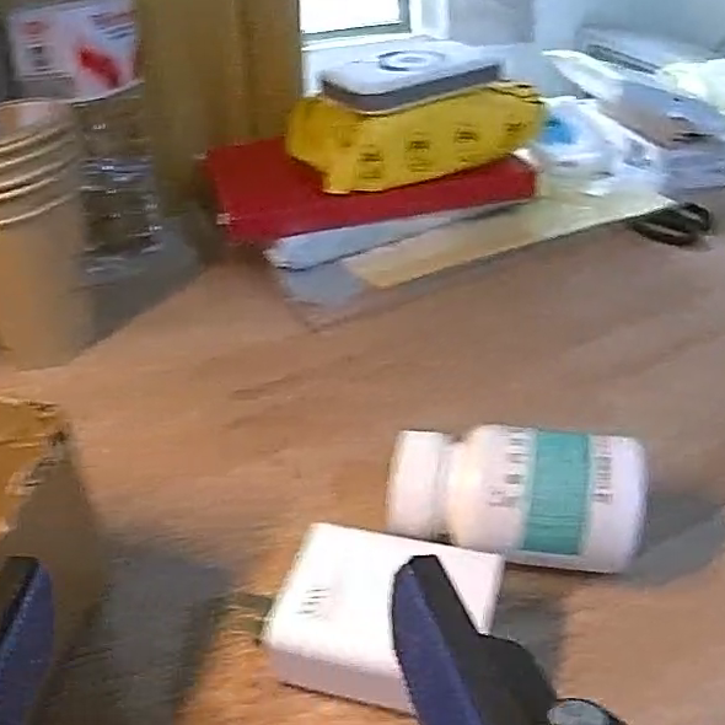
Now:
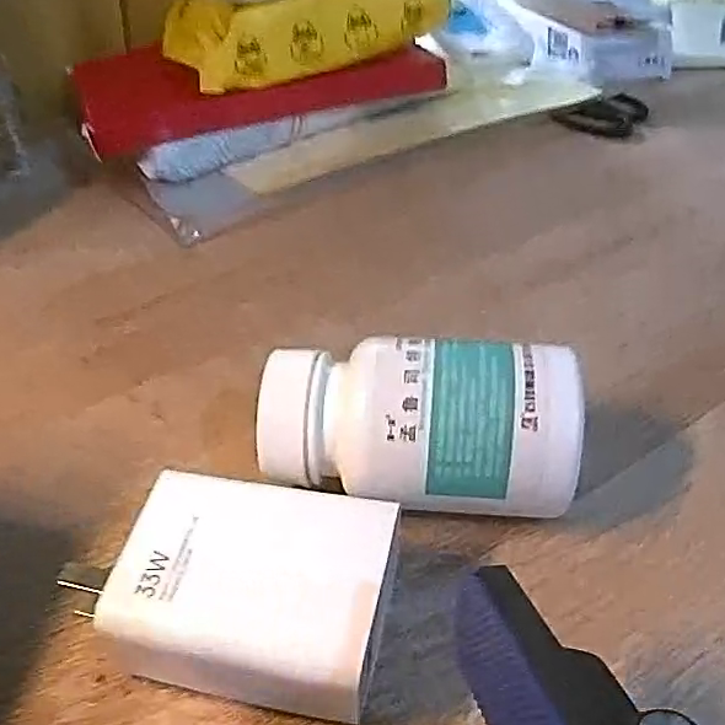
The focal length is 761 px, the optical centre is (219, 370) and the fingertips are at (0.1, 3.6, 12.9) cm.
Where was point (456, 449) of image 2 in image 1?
[545, 515]
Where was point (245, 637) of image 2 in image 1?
[385, 650]
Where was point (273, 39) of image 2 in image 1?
[391, 148]
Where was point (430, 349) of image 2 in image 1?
[530, 437]
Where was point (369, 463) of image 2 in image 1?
[478, 524]
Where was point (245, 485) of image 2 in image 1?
[384, 537]
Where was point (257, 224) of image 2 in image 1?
[375, 314]
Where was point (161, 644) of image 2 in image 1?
[315, 658]
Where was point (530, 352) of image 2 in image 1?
[605, 441]
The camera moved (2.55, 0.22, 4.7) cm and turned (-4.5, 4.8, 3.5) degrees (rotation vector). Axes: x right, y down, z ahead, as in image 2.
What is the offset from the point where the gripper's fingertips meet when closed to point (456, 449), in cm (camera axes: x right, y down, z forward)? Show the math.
In image 1: (545, 515)
Lens distortion: too large to triangulate
Estimated depth ≈ 16.3 cm
Right of the camera ≈ 5.3 cm
Down from the camera ≈ 1.8 cm
From the fingertips = (right, down, depth) - fingertips = (5.3, 1.8, 16.3) - (0.1, 3.6, 12.9) = (5.2, -1.8, 3.4) cm
Would the fingertips close on that exact spot? no
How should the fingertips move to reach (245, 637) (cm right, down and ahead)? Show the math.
In image 1: (385, 650)
Lens distortion: too large to triangulate
Estimated depth ≈ 14.2 cm
Right of the camera ≈ 0.5 cm
Down from the camera ≈ 5.2 cm
From the fingertips = (right, down, depth) - fingertips = (0.5, 5.2, 14.2) - (0.1, 3.6, 12.9) = (0.4, 1.6, 1.3) cm
Would the fingertips close on that exact spot? no
